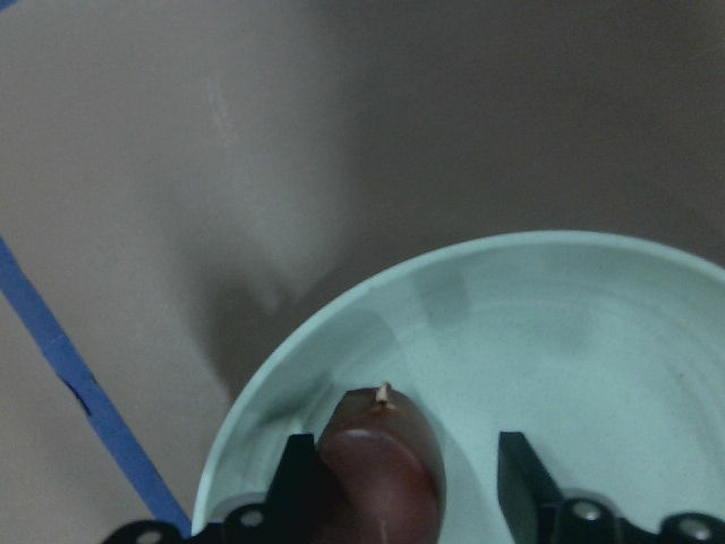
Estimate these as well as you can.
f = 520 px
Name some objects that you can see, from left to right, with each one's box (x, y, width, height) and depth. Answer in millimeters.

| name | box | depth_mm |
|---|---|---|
| blue tape strip | [0, 237, 190, 299] | 166 |
| light green plate | [194, 231, 531, 313] | 163 |

